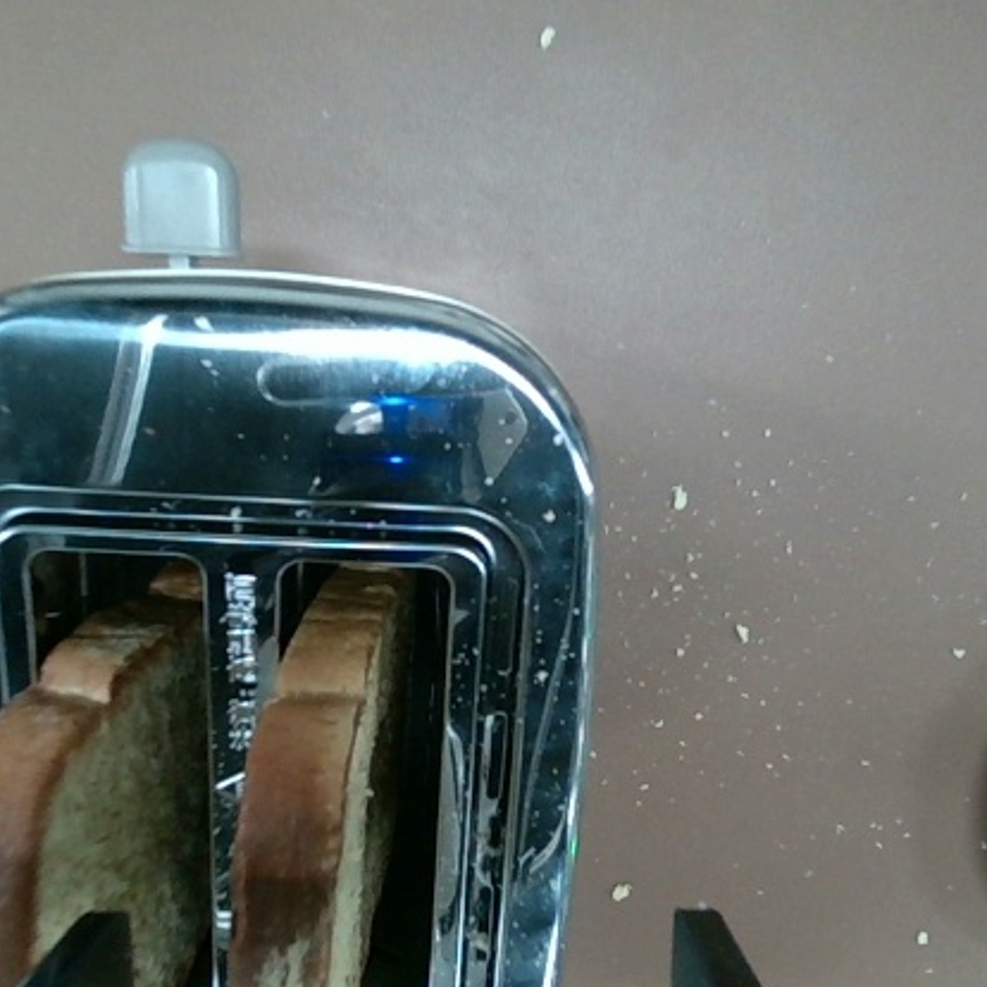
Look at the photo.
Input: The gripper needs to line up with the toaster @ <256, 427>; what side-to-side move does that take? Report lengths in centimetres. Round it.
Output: 3 left
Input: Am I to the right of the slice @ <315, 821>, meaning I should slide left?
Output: Yes.
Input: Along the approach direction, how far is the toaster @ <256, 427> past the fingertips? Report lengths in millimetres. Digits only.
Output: 25
